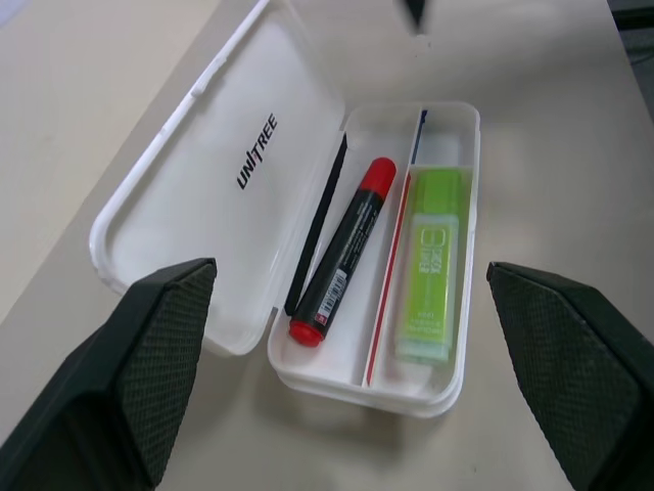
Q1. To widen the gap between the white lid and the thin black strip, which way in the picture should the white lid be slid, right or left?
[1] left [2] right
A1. 1

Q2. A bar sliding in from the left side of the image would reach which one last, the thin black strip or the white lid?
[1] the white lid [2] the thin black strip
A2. 2

